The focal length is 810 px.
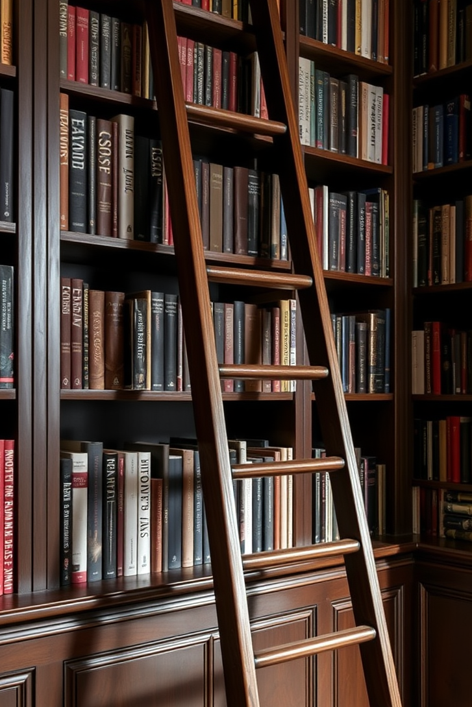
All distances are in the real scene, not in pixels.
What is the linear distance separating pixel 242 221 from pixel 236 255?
112 mm

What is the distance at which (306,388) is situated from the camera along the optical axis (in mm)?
2449

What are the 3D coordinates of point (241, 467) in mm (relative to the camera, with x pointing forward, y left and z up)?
(1785, -12, -254)

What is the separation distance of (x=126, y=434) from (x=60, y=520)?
0.49m

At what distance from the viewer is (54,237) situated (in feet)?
6.38

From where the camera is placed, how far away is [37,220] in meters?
1.92

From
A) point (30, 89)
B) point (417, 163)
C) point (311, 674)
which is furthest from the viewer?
point (417, 163)

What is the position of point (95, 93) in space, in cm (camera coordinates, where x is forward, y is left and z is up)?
(205, 35, 64)

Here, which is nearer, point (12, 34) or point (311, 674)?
point (12, 34)

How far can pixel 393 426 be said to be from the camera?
275 cm

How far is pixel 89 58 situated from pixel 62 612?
1.35 meters

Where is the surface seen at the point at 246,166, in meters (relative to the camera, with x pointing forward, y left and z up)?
(2.56, -0.03, 0.58)

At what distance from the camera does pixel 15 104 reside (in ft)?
6.34

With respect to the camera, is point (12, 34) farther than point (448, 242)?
No

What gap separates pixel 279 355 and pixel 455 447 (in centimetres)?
76

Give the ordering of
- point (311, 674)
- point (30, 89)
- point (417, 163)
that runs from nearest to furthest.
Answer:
point (30, 89) < point (311, 674) < point (417, 163)

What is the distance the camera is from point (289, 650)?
1713mm

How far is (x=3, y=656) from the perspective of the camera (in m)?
1.74

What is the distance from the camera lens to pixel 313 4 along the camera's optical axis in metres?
2.58

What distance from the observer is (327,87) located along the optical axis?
2.61 meters

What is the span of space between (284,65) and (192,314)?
2.67ft

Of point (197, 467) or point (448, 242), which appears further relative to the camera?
point (448, 242)

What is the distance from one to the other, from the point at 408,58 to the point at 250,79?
77cm
